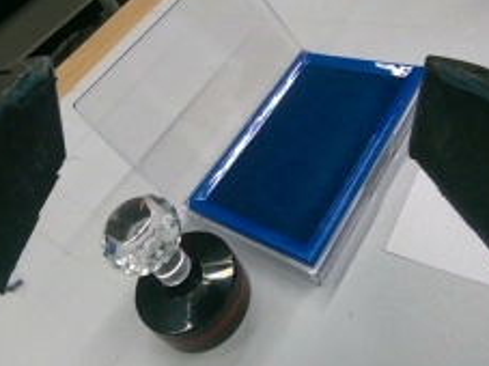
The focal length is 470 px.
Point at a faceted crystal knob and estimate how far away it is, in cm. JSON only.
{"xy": [141, 237], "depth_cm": 18.5}
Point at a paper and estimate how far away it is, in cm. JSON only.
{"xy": [434, 237], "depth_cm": 21.1}
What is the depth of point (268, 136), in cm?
27.7
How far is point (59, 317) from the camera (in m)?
0.26
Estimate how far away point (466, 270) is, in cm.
19.6
